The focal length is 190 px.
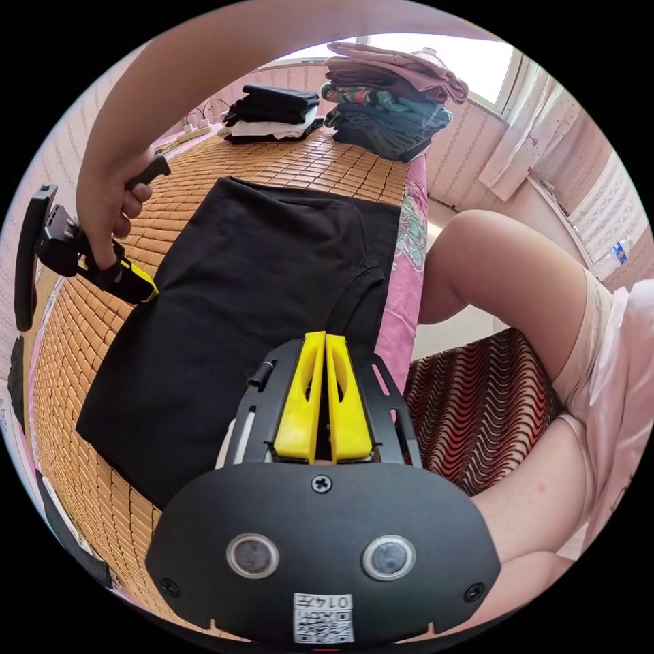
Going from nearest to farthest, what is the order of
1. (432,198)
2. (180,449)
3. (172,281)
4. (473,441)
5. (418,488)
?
(418,488), (180,449), (172,281), (473,441), (432,198)

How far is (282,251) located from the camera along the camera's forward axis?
217 mm

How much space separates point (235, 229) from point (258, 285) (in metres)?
0.110

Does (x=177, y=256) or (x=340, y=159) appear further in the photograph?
(x=340, y=159)

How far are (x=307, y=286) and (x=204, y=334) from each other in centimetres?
12.2

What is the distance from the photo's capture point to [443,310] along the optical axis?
1.232 feet

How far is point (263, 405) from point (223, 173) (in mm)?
526

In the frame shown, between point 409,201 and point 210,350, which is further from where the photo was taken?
point 409,201

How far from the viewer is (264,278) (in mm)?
202

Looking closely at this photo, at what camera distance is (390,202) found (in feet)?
0.925

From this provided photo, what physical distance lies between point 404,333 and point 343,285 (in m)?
0.089

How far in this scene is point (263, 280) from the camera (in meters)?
0.201

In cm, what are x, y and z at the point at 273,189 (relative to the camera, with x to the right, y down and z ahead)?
(-9.9, -24.6, 26.8)

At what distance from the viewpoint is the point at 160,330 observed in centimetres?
17.1

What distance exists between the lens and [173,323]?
0.175 m

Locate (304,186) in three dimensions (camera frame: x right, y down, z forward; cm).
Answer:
(-4.7, -25.7, 28.0)

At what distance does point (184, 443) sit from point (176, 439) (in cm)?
1.0

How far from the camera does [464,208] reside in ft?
3.867

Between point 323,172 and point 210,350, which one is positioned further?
point 323,172

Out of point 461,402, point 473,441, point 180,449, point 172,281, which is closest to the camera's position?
point 180,449

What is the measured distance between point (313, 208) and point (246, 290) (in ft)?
0.529

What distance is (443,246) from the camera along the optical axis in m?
0.289

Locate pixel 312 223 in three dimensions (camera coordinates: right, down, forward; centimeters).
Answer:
(-2.5, -14.6, 23.5)
